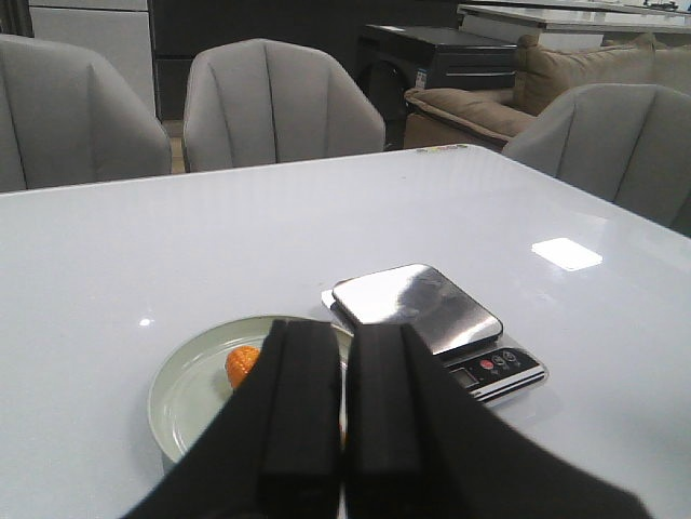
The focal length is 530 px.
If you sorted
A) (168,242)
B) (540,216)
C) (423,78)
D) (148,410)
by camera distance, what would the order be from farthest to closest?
1. (423,78)
2. (540,216)
3. (168,242)
4. (148,410)

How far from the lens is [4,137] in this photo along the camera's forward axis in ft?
3.296

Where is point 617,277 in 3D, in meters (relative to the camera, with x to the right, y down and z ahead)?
(0.361, 0.056, 0.711)

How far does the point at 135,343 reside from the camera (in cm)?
51.5

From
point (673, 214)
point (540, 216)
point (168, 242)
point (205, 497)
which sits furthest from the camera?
point (673, 214)

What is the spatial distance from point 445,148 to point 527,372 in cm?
73.2

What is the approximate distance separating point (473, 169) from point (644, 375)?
0.586 meters

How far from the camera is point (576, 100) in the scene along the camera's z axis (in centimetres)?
117.7

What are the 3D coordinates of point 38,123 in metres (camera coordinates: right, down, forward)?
(-0.590, -0.214, 1.023)

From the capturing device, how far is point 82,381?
1.528 ft

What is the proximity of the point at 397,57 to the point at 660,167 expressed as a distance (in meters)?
1.333

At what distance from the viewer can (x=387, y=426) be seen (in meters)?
0.084

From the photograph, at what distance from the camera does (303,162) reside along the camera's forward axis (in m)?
1.003

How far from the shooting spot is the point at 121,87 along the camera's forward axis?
105.7cm

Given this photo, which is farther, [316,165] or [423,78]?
[423,78]

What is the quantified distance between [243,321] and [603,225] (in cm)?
62.6

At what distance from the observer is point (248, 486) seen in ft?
0.219

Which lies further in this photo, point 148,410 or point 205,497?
point 148,410

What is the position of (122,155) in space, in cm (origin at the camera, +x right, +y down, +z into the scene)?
(-44.2, -15.9, 105.2)

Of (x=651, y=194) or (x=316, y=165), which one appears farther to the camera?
(x=651, y=194)

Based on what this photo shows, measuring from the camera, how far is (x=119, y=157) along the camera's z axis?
1054 mm

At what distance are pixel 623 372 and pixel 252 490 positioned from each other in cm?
56.5

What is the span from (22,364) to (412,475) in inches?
19.97
